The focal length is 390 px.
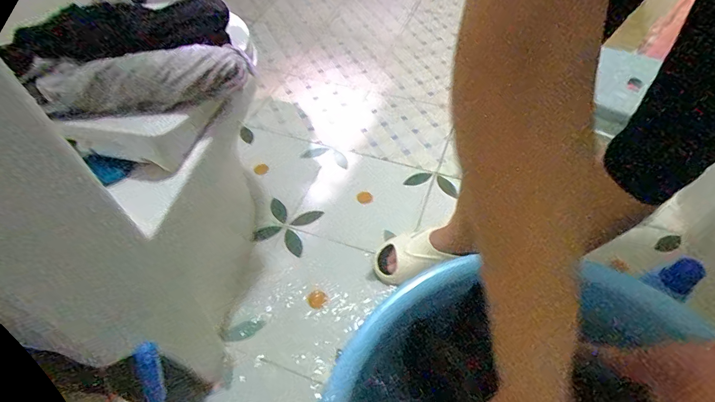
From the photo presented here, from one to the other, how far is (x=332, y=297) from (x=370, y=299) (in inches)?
3.19

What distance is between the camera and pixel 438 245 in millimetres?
825

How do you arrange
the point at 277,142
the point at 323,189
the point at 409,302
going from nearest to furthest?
1. the point at 409,302
2. the point at 323,189
3. the point at 277,142

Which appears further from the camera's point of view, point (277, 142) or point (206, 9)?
point (277, 142)

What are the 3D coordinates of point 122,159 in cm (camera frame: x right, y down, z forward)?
(-30.3, -5.4, 51.0)

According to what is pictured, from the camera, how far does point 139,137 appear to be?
486mm

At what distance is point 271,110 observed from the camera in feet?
4.074

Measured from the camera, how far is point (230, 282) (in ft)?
2.799

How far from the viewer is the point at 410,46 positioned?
1.483m

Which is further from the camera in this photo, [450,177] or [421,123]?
[421,123]

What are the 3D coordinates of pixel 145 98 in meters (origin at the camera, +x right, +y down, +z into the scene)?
(-0.272, -0.132, 0.505)

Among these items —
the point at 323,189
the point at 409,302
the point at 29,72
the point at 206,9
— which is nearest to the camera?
the point at 409,302

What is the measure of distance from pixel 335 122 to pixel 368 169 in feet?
0.718

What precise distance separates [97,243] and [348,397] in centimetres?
64.1

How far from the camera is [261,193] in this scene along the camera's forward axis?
3.320ft

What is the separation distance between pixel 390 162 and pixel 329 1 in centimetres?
89.1

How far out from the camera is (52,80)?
1.534 feet

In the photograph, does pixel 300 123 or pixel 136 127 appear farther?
pixel 300 123

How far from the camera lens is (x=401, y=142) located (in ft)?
3.762

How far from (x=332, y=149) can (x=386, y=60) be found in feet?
1.559

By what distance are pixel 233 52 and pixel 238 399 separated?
22.40 inches

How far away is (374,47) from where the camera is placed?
144.0 cm

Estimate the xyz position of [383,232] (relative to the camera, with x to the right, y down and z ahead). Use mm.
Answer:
(61, 73, 924)
